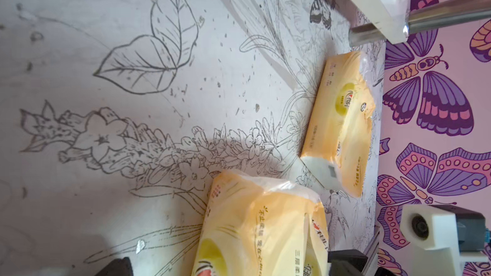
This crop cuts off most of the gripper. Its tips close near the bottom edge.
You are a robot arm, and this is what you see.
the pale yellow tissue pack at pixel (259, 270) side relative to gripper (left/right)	right
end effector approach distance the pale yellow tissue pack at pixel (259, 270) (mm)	6
